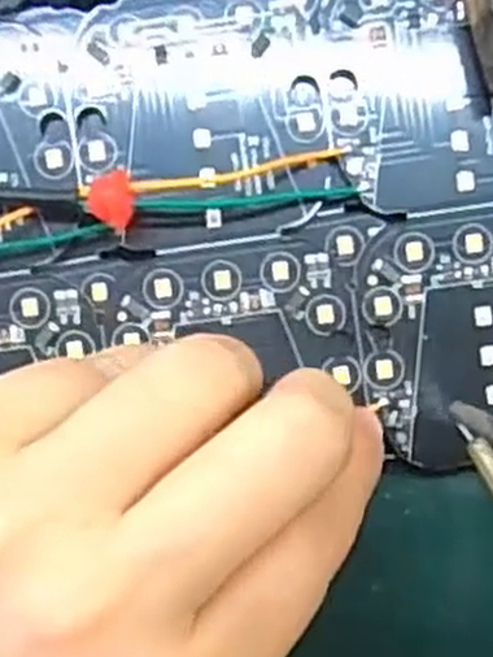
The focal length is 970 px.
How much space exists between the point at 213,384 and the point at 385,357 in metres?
0.060

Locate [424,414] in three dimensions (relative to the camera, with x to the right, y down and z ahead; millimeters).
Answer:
(38, 19, 207)

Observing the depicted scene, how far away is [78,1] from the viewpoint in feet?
0.696

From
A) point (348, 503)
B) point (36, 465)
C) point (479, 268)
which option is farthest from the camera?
point (479, 268)

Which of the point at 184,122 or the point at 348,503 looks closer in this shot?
the point at 348,503

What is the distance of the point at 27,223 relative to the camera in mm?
211

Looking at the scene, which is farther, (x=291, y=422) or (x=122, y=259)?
(x=122, y=259)

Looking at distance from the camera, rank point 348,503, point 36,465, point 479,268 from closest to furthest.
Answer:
point 36,465, point 348,503, point 479,268

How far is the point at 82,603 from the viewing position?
0.138 meters

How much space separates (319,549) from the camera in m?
0.165

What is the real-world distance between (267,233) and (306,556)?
0.076 meters

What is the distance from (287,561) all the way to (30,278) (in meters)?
0.090

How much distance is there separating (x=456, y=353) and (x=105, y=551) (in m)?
0.096

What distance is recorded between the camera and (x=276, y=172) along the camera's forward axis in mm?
210

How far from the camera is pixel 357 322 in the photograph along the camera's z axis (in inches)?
8.19

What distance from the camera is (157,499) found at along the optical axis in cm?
14.7

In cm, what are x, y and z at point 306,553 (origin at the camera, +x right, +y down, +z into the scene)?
(1.0, 3.8, 16.2)

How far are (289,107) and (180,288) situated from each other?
45 mm

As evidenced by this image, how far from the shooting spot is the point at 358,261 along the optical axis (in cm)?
20.8

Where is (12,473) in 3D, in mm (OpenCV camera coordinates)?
(-35, 22, 147)

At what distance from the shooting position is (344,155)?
209 mm

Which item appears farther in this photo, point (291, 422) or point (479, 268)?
point (479, 268)

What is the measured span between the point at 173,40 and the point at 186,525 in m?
0.112
